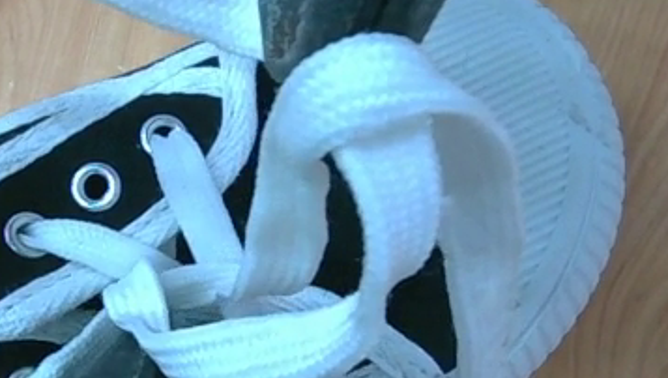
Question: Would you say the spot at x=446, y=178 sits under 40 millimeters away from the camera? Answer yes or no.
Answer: no

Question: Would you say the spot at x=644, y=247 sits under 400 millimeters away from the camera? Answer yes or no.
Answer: yes

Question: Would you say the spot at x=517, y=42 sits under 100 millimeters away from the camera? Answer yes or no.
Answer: no

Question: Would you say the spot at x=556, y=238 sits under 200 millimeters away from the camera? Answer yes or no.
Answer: yes

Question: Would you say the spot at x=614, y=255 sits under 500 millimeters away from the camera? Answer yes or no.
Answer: yes

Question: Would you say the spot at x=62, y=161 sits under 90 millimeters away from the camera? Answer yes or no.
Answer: no

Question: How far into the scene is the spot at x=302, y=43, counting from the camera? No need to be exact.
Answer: ~79 millimeters

